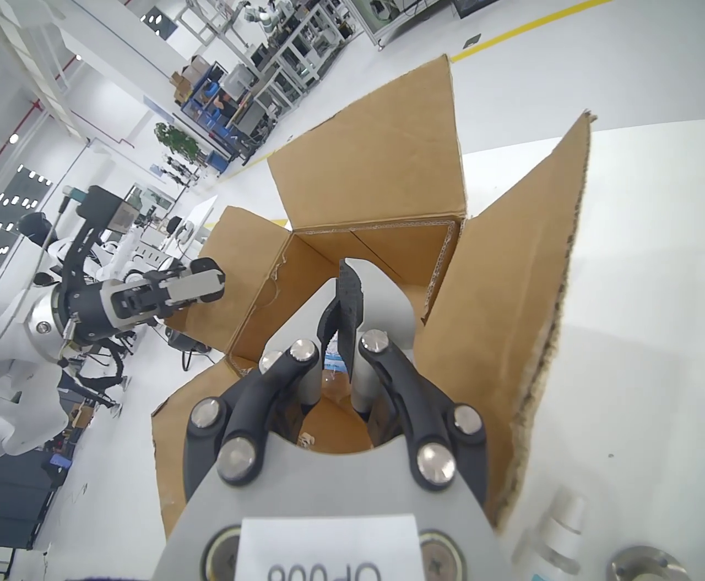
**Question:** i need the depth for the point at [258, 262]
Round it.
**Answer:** 43 cm

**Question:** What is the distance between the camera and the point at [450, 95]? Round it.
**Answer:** 19 cm

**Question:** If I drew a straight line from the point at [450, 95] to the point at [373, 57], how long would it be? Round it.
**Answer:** 396 cm

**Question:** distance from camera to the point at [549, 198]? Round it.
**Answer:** 10 cm

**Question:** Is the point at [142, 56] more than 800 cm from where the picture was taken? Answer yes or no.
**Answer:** No

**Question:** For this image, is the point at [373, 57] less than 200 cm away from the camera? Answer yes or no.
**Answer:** No

